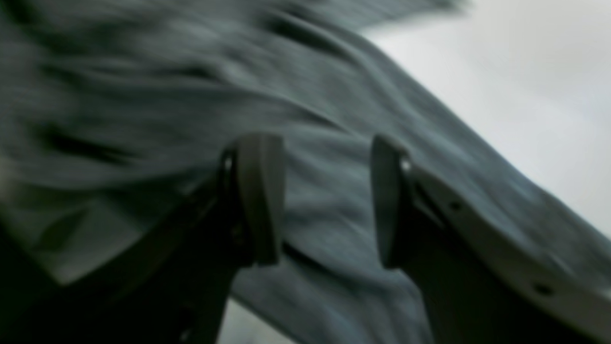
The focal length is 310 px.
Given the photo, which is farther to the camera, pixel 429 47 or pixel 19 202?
pixel 429 47

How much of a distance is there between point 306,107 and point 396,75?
2.82 inches

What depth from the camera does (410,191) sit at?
0.083 metres

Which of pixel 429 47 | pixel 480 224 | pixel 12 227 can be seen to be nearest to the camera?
pixel 480 224

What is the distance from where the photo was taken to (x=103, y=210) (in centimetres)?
15.7

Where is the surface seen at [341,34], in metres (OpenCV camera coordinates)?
(0.025, -0.094, 0.217)

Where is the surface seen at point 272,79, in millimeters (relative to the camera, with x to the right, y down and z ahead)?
(-20, -58, 202)

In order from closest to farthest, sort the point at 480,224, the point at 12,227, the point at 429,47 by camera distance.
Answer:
the point at 480,224 → the point at 12,227 → the point at 429,47

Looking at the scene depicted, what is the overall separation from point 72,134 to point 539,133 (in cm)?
30.2

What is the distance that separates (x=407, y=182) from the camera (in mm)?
84

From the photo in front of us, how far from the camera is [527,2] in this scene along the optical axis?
0.252 meters

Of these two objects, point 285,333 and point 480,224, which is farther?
point 285,333

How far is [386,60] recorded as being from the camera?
8.69 inches

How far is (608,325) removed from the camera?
4.1 centimetres

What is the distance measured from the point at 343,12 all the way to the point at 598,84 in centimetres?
22.5

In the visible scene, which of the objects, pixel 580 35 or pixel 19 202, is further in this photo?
pixel 580 35

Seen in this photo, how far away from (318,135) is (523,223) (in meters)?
0.149

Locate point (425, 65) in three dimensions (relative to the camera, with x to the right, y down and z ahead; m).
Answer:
(0.088, -0.077, 0.226)

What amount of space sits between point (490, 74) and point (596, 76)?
0.105 metres

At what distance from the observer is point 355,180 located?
7.51 inches

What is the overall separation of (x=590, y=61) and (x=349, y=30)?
0.213m

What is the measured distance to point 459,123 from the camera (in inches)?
8.51

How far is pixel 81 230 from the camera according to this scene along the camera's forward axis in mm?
154
